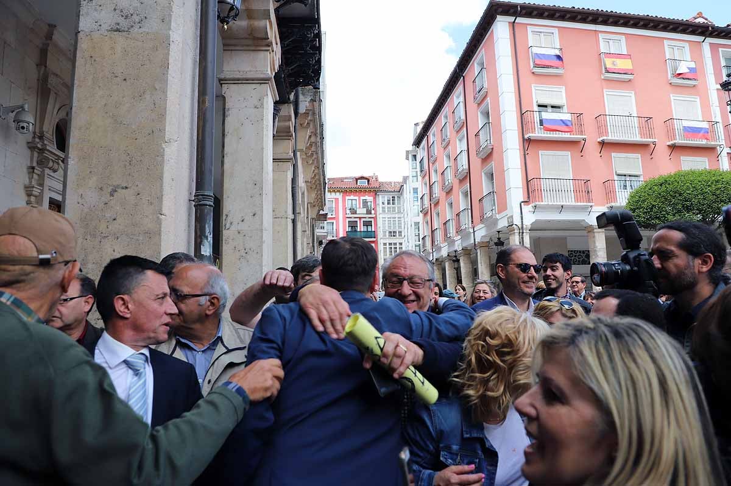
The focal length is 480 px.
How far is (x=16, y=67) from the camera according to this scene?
6.81 meters

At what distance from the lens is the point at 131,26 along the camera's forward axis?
11.5 ft

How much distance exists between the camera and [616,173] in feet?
74.9

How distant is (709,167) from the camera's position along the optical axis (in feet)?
76.3

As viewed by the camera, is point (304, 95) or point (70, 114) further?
point (304, 95)

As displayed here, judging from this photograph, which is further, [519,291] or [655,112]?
[655,112]

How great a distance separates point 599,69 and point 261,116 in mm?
22710

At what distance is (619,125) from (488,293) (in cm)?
2034

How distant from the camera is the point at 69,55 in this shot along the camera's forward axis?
7.96 metres

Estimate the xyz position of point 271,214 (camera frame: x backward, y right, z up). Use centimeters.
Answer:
(-592, -116, 35)

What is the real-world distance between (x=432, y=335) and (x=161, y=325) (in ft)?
4.01

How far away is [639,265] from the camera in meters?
2.68

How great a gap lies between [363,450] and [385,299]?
1.85ft

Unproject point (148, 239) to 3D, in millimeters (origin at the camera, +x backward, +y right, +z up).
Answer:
(-3287, -1477, 27)

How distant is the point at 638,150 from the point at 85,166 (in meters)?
25.1

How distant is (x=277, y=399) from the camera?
1723mm

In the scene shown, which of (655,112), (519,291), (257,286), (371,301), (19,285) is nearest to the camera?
(19,285)

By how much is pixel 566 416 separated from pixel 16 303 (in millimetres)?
1430

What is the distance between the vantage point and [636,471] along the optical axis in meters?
1.04

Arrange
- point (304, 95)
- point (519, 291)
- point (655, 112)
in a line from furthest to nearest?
1. point (655, 112)
2. point (304, 95)
3. point (519, 291)

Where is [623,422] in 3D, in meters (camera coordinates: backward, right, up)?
(-1.07, 0.57, -0.40)

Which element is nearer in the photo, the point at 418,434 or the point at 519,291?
the point at 418,434

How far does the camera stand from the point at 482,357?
199 centimetres
